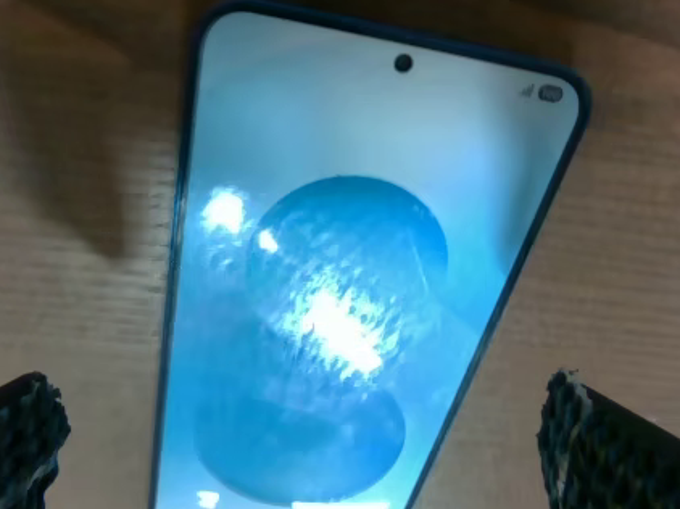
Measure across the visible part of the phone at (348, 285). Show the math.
Physical span ≈ 7.8 cm
Endpoints: (173, 250), (498, 316)
Span in pixels = √((498 - 173)² + (316 - 250)²) = 332 px
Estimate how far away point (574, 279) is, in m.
0.126
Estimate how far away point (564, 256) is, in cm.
12.3
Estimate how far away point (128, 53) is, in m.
0.099
